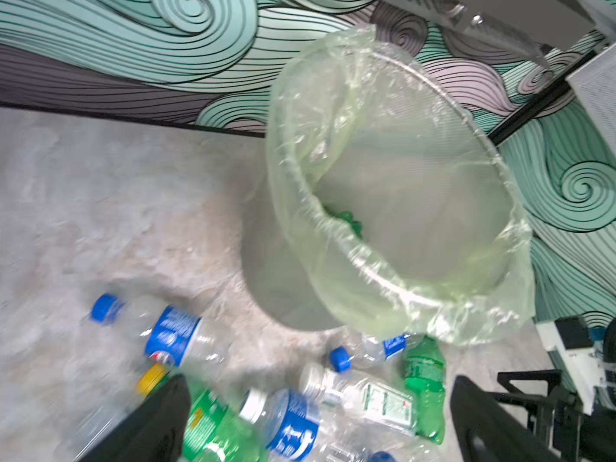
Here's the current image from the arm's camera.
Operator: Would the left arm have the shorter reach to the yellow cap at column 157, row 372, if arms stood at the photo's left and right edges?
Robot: yes
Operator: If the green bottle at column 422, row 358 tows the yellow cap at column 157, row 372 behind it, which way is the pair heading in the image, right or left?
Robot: right
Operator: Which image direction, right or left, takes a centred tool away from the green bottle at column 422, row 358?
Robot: left
